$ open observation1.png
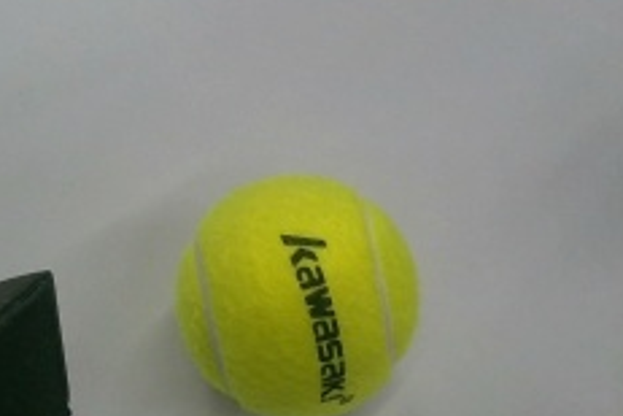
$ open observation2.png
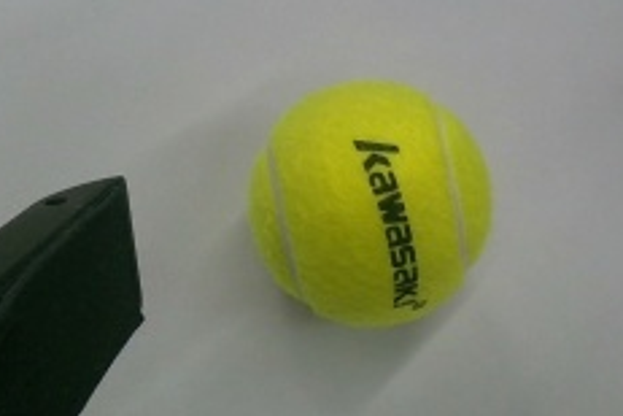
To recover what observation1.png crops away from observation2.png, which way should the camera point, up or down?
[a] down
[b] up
a
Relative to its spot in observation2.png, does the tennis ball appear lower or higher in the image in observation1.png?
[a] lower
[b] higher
a
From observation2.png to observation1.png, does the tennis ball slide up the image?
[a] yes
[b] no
b
